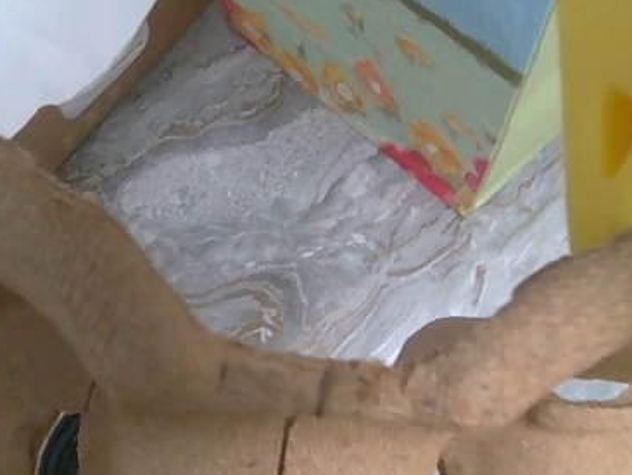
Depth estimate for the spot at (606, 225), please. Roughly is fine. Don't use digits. two inches
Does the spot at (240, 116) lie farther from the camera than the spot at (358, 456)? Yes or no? yes
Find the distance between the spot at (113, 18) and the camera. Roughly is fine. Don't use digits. sixteen inches
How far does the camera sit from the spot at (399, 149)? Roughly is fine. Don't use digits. sixteen inches
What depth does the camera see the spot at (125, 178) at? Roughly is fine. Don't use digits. seventeen inches
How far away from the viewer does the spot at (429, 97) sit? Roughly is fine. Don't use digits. thirteen inches
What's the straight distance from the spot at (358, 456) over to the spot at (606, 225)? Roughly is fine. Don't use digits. one inch
